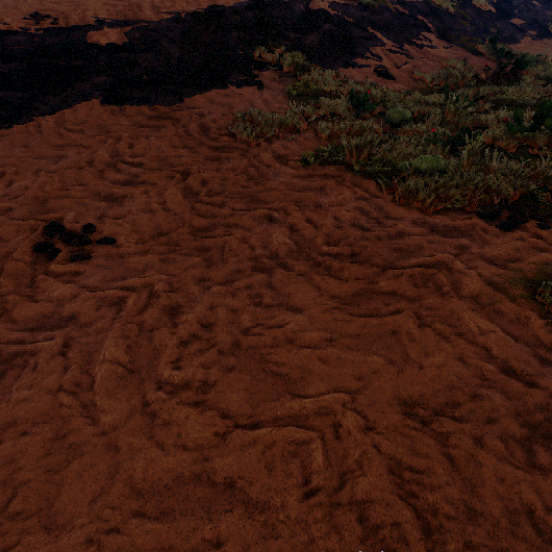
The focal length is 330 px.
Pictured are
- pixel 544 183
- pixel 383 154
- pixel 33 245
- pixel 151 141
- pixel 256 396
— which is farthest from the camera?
pixel 151 141

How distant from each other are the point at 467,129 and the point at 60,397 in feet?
13.9

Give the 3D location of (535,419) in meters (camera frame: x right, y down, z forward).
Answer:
(1.09, 0.60, 1.45)

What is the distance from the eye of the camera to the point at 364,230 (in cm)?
268

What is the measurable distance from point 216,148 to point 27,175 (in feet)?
7.03

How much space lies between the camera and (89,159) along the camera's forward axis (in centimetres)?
383

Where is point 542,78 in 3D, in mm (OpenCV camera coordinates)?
(5868, -4378, 7379)

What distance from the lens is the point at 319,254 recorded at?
245cm

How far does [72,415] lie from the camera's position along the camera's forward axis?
1.50m

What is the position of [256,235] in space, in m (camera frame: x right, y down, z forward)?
(-0.16, -0.33, 2.67)

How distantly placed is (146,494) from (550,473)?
1511 mm

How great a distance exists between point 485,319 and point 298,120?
12.7ft

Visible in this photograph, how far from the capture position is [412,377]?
1.62m

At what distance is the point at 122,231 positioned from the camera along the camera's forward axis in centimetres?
272

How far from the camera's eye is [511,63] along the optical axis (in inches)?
367

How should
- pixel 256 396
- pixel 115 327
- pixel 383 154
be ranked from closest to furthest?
pixel 256 396, pixel 115 327, pixel 383 154

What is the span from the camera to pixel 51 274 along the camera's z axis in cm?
231

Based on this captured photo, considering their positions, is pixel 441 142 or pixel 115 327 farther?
pixel 441 142

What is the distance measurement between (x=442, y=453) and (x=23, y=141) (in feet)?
17.7

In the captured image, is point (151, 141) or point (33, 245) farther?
point (151, 141)

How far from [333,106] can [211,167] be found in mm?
2705

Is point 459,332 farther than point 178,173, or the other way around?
point 178,173

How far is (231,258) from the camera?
2.41m
